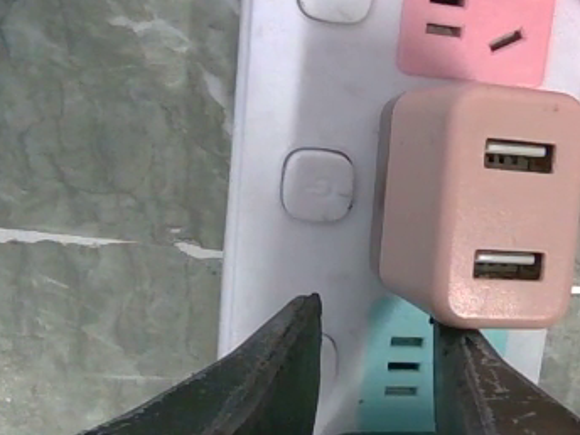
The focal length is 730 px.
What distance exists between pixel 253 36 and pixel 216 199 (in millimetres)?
51

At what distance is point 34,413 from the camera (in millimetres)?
199

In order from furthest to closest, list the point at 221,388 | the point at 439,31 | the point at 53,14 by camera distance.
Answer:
the point at 53,14, the point at 439,31, the point at 221,388

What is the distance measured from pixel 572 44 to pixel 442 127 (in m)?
0.062

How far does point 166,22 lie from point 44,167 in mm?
45

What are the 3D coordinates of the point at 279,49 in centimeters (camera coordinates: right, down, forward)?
(-0.2, -3.4, 15.2)

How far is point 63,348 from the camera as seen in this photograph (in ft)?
0.643

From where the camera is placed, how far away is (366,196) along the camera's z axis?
16.0 centimetres

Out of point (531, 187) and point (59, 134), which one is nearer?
point (531, 187)

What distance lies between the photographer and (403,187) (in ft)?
0.417

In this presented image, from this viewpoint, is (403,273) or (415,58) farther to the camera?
(415,58)

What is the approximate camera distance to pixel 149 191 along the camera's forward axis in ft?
0.618

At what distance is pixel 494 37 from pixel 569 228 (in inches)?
2.22

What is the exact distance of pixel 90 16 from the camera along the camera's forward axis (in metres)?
0.179

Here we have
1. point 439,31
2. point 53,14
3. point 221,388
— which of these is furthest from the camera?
point 53,14

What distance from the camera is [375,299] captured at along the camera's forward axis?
6.50 inches

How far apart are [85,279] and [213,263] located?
0.103ft

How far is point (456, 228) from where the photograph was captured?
0.113 m

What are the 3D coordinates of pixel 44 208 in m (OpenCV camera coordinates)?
(-0.058, -0.002, 0.188)

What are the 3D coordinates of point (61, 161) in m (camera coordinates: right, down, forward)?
(-0.054, -0.014, 0.186)

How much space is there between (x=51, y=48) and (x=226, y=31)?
0.040 meters

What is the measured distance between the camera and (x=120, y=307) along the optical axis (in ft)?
0.638

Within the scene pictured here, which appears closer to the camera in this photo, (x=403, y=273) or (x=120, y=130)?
(x=403, y=273)
